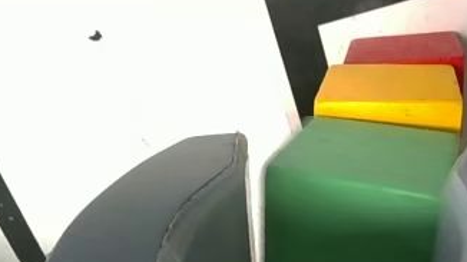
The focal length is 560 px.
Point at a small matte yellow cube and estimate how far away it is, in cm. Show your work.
Pixel: (386, 93)
Edge pixels: (322, 83), (462, 100)
Size in the image = √((462 − 322)² + (100 − 83)²) = 141 px
Real size ≈ 4.2 cm
Depth = focal length × real size / size in the image = 560 × 4.2 / 141 = 16.7 cm
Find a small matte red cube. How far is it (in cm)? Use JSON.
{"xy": [424, 47], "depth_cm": 19.8}
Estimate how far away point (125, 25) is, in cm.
24.8
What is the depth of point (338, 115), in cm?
16.1
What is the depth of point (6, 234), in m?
0.33
